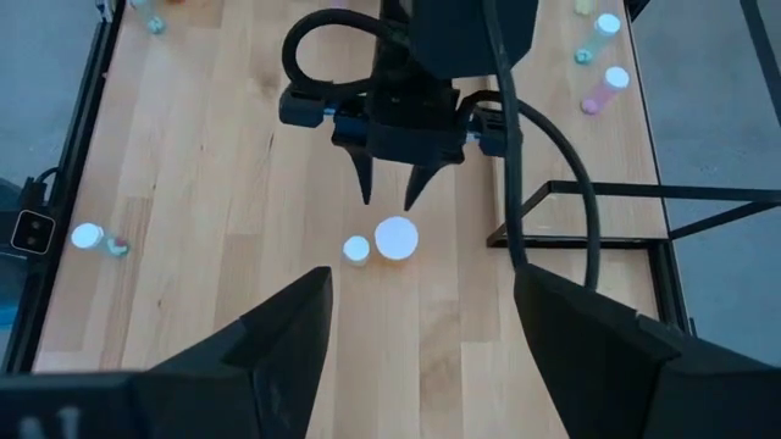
Would the white cap at (394, 233) go between two walls 2.4cm apart?
Answer:
no
